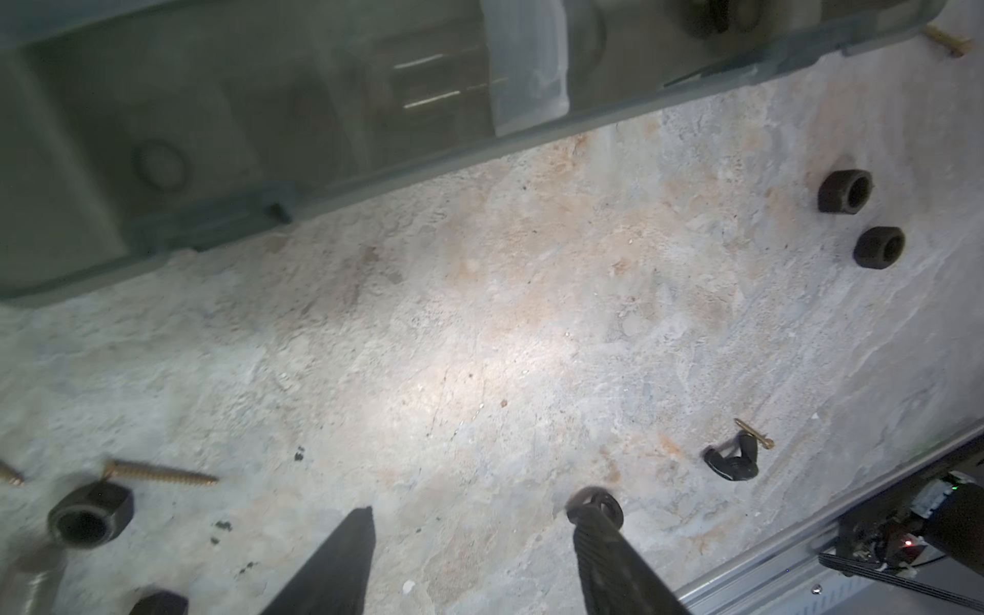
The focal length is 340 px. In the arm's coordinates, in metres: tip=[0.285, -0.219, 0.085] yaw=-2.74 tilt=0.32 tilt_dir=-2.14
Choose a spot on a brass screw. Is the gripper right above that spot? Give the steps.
Brass screw: pixel (118, 468)
Going straight down, the gripper lands at: (427, 392)
Error right in the image ≈ -0.127 m
Error up in the image ≈ -0.017 m
Image right, in the arm's axes = (cos(yaw), sin(yaw)) = (cos(-2.74), sin(-2.74)) = (-0.920, -0.391)
Image up, in the arm's axes = (-sin(yaw), cos(yaw)) = (0.391, -0.920)
Move = error right × image right + error up × image up = -0.127 × (-0.920, -0.391) + (-0.017) × (0.391, -0.920) = (0.110, 0.065) m
Target = tip + move = (0.285, -0.219) + (0.110, 0.065) = (0.395, -0.154) m
Distance to move = √(0.110² + 0.065²) = 0.128 m
Lined up (within 0.02 m)? 0.128 ≥ 0.02, so no
